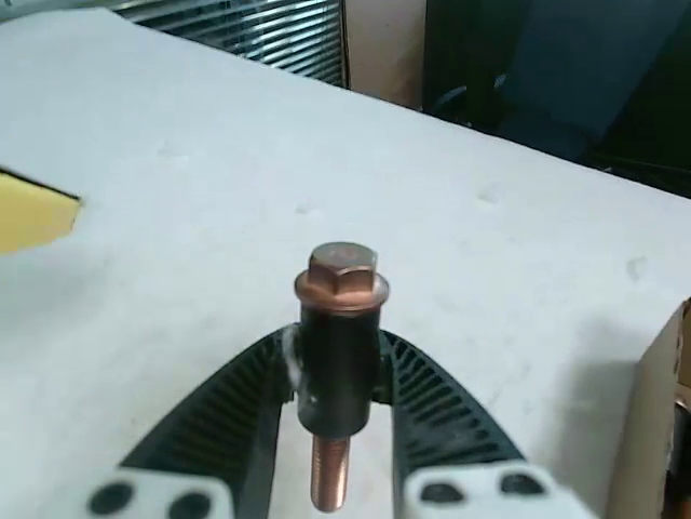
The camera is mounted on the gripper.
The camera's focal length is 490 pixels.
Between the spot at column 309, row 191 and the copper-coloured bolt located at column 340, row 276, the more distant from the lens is the spot at column 309, row 191.
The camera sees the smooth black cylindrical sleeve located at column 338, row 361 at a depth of 11.5 cm.
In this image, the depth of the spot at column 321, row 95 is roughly 50.9 cm.
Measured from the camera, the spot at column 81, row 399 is 22.0 cm away.
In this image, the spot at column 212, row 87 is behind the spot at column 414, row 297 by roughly 21.6 cm.
